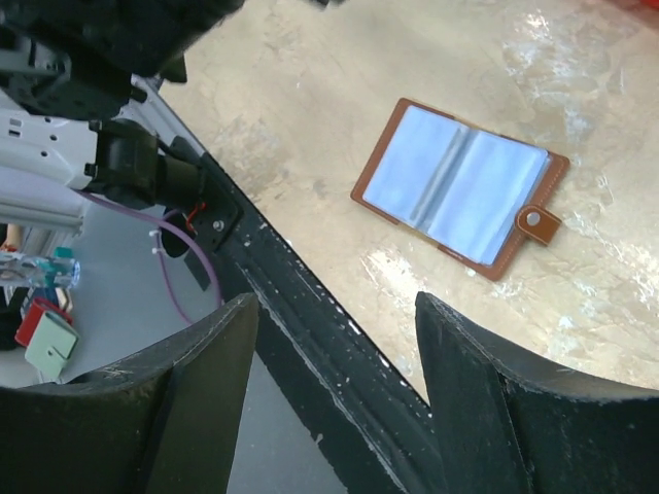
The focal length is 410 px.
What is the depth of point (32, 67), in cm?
22.6
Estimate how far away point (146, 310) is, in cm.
58.7
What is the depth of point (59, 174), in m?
0.388
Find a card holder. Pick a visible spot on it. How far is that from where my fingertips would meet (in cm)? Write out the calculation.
Where the fingertips would meet: pixel (333, 302), depth ≈ 14.9 cm
Card holder: pixel (472, 187), depth ≈ 32.2 cm
Forward = object depth - fingertip depth = 32.2 - 14.9 = 17.3 cm
Right of the fingertips ≈ 10.9 cm
Down from the fingertips ≈ -7.0 cm
Total distance = √(forward² + right² + down²) = √(17.3² + 10.9² + (-7.0)²) = 21.6 cm
